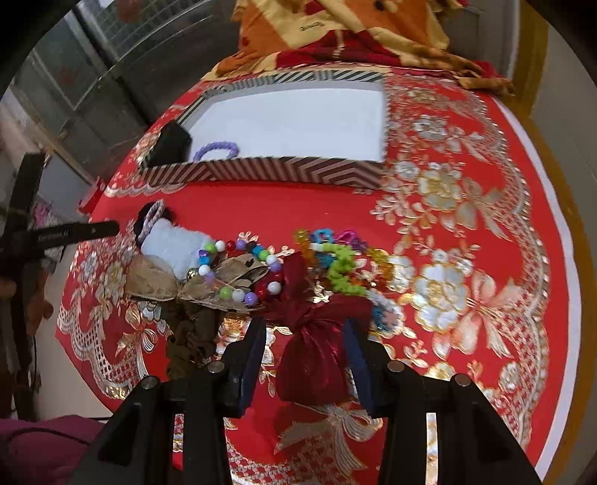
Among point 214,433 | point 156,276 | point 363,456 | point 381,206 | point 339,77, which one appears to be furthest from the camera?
point 339,77

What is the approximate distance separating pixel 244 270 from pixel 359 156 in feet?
0.540

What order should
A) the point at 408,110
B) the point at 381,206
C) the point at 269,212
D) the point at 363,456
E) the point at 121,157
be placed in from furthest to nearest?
the point at 121,157, the point at 408,110, the point at 269,212, the point at 381,206, the point at 363,456

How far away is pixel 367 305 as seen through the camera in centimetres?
13.5

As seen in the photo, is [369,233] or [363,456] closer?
[363,456]

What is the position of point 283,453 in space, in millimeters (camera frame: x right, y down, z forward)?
(-13, 141, 129)

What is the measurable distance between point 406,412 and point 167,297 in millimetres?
173

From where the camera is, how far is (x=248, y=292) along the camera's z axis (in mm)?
157

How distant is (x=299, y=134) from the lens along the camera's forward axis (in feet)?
0.823

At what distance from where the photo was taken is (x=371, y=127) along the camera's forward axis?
0.770 feet

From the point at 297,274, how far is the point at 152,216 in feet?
0.692

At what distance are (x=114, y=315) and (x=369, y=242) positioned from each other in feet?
0.975

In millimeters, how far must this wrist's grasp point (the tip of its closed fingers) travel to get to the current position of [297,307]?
25

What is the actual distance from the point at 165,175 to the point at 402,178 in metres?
0.285

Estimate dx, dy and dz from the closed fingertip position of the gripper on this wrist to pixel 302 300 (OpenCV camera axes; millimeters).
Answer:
(0, -12, 28)

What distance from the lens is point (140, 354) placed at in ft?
0.601

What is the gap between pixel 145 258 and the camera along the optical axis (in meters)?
0.170

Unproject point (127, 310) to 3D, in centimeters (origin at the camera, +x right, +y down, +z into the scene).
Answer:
(-20.1, 5.3, 20.7)

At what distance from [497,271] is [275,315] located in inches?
7.52

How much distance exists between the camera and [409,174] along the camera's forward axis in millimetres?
200

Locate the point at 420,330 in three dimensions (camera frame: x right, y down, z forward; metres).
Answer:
(0.087, 0.048, 0.146)

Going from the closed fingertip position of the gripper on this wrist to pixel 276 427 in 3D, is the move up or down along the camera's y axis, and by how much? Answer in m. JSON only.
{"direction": "down", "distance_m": 0.084}

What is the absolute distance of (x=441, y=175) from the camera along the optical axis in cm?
19.3

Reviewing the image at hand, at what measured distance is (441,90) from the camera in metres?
0.261

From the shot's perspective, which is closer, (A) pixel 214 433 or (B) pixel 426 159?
(A) pixel 214 433

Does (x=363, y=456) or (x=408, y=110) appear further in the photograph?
(x=408, y=110)

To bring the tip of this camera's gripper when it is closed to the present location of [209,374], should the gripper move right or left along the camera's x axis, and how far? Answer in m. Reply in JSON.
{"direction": "left", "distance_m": 0.034}
